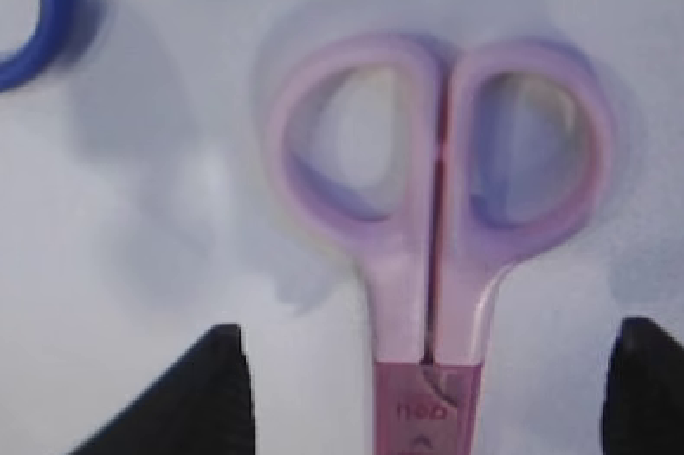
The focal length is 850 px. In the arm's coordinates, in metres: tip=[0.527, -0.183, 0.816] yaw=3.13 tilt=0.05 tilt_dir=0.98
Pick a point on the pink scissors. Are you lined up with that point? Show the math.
Pink scissors: pixel (433, 249)
Spot straight below the gripper: (426, 273)
Gap right in the picture ~ 0.001 m
Gap up in the picture ~ 0.003 m
Picture right, in the arm's axes = (cos(yaw), sin(yaw)) = (cos(3.13), sin(3.13)) = (-1.000, 0.012)
Picture up, in the arm's axes = (-sin(yaw), cos(yaw)) = (-0.012, -1.000)
Move = gap right * picture right + gap up * picture up = 0.001 * (-1.000, 0.012) + 0.003 * (-0.012, -1.000) = (-0.001, -0.003) m
Target = tip + move = (0.527, -0.183) + (-0.001, -0.003) = (0.526, -0.186) m
Length of the move = sqrt((-0.001)**2 + (-0.003)**2) = 0.003 m
Lined up (within 0.02 m)? 0.003 < 0.02, so yes
